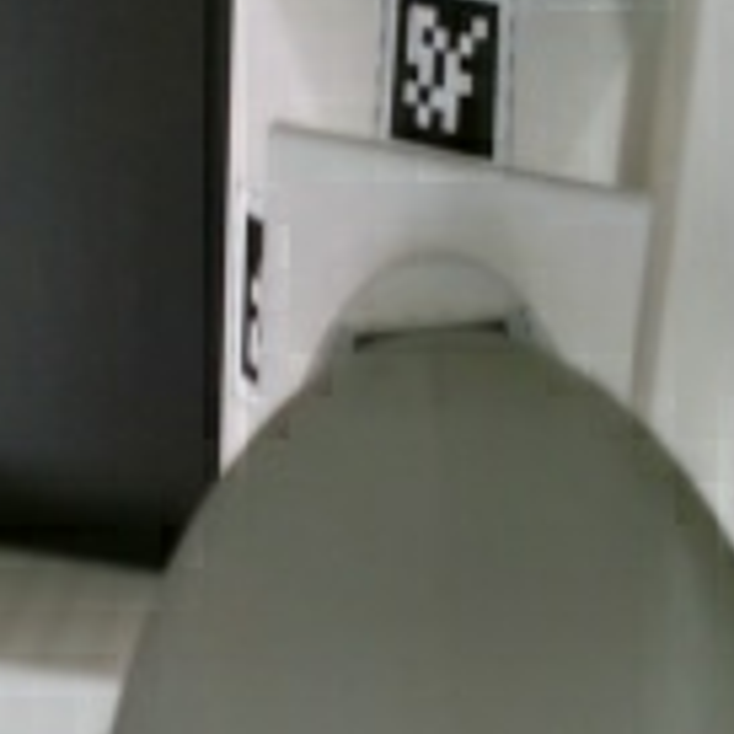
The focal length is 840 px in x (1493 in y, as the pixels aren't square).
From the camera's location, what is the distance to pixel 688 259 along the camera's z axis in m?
0.158

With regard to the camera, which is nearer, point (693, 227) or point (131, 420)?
point (693, 227)

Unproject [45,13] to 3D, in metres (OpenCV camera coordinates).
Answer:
(-0.068, -0.042, 0.181)

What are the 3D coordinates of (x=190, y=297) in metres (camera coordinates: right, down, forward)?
(-0.040, -0.009, 0.190)

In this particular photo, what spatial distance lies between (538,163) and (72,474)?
112 millimetres

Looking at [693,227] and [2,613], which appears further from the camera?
[2,613]

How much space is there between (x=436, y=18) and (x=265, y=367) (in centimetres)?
6.3

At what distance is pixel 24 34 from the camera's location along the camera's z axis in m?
0.181

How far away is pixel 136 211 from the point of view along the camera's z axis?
187 mm

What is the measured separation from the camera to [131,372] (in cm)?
19.3

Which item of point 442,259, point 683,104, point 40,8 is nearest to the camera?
point 442,259

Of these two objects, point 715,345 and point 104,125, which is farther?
point 104,125

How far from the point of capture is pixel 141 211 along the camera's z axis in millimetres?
187

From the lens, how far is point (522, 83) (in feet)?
0.557

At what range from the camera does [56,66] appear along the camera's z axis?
182 millimetres

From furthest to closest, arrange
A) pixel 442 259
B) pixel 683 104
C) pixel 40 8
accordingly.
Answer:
pixel 40 8 → pixel 683 104 → pixel 442 259

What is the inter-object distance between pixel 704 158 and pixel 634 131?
0.020 meters

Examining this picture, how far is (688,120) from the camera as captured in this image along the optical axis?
15.5 centimetres

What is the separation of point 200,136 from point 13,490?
0.065 m

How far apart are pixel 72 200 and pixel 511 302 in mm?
106

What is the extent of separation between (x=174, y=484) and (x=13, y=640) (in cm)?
3.8

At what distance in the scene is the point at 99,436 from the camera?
195 mm

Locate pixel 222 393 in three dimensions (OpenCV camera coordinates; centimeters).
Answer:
(-3.3, 0.3, 19.3)
